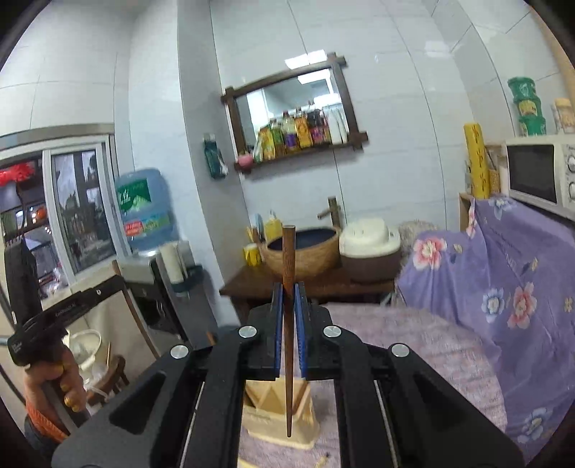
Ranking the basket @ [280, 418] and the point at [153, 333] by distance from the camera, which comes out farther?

I think the point at [153, 333].

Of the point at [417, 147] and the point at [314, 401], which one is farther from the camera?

The point at [417, 147], it's more distant.

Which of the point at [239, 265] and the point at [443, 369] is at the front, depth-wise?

The point at [443, 369], I think.

